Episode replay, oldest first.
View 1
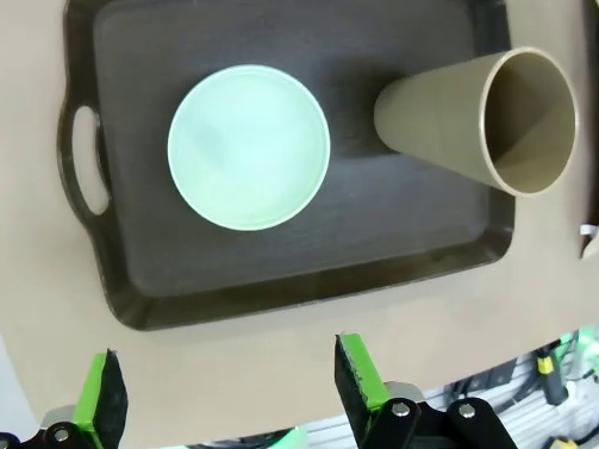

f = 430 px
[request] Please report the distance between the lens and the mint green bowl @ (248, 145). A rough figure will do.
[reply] In this image, the depth of the mint green bowl @ (248, 145) is roughly 34 cm.
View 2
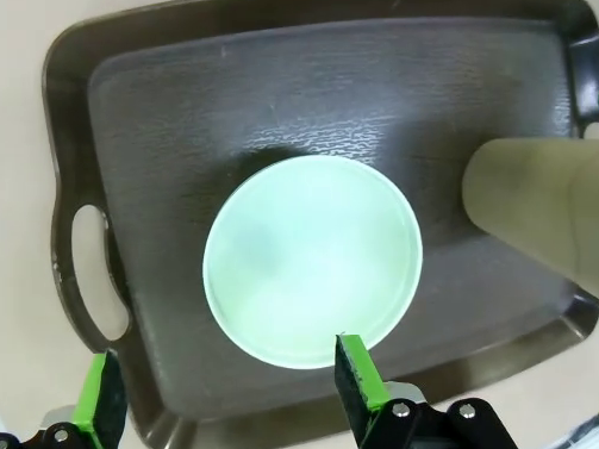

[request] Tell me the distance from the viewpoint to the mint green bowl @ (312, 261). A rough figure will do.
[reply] The camera's distance to the mint green bowl @ (312, 261) comes out to 26 cm.
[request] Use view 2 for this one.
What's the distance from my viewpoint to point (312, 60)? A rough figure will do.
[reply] Measured from the camera, point (312, 60) is 25 cm away.
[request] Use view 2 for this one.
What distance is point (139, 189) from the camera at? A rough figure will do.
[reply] The z-distance from the camera to point (139, 189) is 24 cm.
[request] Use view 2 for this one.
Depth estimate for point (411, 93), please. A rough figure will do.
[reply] The range from the camera to point (411, 93) is 26 cm.
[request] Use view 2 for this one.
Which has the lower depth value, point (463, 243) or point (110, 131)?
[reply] Of point (463, 243) and point (110, 131), the shallower in depth is point (110, 131).
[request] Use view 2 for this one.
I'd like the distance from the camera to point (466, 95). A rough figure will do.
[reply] Seen from the camera, point (466, 95) lies at a depth of 27 cm.
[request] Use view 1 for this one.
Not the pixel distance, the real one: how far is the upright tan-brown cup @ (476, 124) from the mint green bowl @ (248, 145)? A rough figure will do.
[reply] Between the upright tan-brown cup @ (476, 124) and the mint green bowl @ (248, 145), the distance is 19 cm.
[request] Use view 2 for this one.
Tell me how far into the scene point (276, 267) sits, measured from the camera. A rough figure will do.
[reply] Point (276, 267) lies at roughly 26 cm from the camera.
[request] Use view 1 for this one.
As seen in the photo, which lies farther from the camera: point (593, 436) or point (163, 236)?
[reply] Of point (593, 436) and point (163, 236), the one with the larger depth is point (593, 436).
